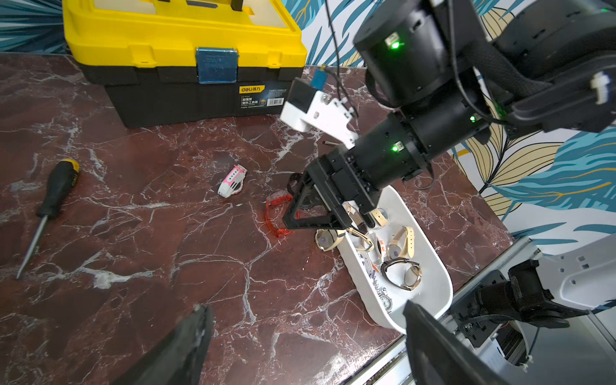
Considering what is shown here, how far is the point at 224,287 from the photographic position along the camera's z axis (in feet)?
1.074

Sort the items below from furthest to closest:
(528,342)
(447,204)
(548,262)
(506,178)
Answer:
1. (506,178)
2. (447,204)
3. (528,342)
4. (548,262)

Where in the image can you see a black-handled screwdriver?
[50, 203]

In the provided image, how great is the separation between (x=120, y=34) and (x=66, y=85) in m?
0.240

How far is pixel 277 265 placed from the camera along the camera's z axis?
36.7 cm

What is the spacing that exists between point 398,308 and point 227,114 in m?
0.506

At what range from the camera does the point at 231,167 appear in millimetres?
432

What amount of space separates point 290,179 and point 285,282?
0.187m

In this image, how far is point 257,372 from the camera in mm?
292

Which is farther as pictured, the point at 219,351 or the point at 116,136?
the point at 116,136

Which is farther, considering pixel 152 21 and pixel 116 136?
pixel 116 136

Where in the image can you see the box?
(429,263)

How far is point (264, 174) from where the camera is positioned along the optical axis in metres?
0.448

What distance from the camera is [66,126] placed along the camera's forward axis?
369 mm

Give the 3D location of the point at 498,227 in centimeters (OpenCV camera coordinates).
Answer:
(53.9, 9.5, 60.7)

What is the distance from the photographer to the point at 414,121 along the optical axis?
0.186 metres

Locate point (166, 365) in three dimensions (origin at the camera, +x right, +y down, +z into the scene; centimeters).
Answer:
(-4.3, 4.9, 6.5)

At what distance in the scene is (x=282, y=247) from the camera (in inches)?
15.16

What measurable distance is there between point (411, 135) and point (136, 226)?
39.3cm
